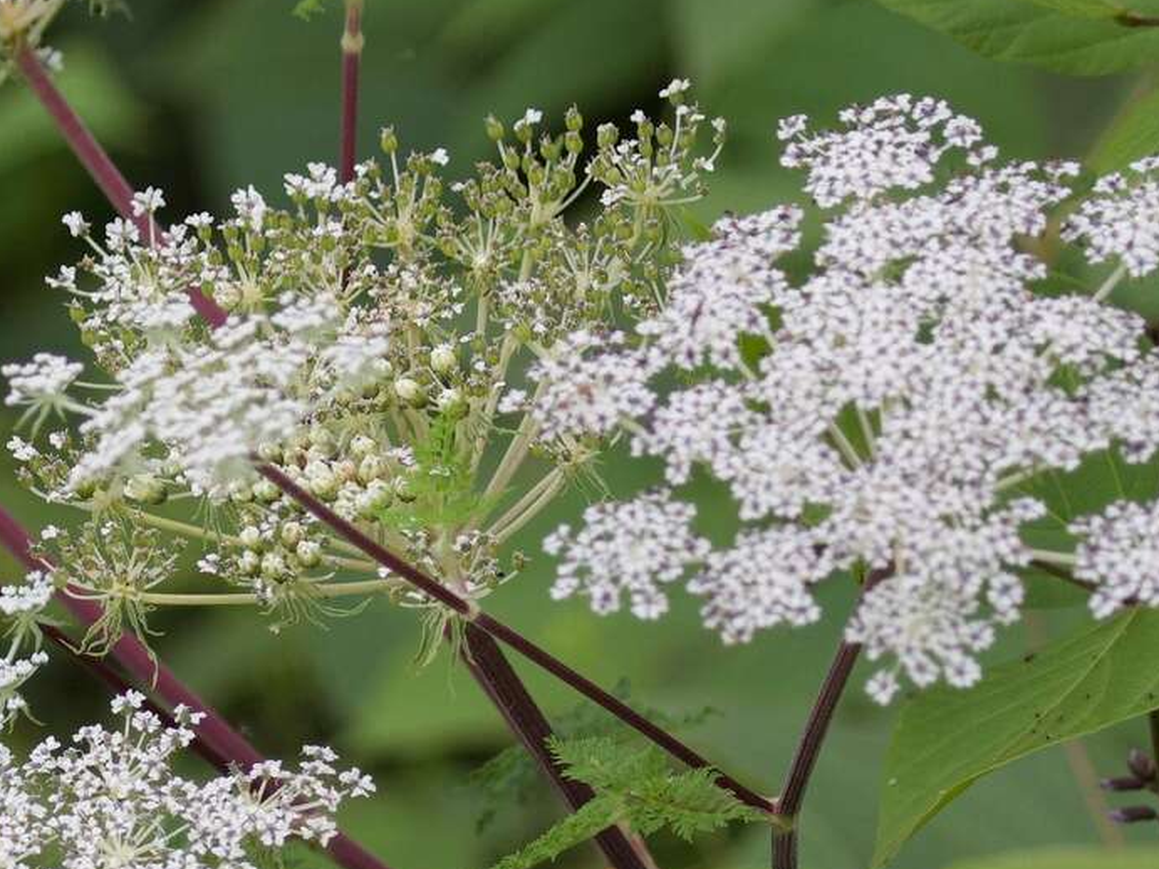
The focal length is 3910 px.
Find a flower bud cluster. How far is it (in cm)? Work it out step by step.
Pixel: (344, 361)
Endpoints: (62, 539), (722, 141)
Span in pixels = √((722 − 62)² + (539 − 141)²) = 771 px
Actual span ≈ 8.5 cm
Depth = focal length × actual span / span in pixels = 3910 × 8.5 / 771 = 43.1 cm
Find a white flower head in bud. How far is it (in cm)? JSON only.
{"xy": [904, 401], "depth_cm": 40.2}
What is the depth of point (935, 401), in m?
0.40
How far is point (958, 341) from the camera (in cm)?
40.3
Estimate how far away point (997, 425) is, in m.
0.40
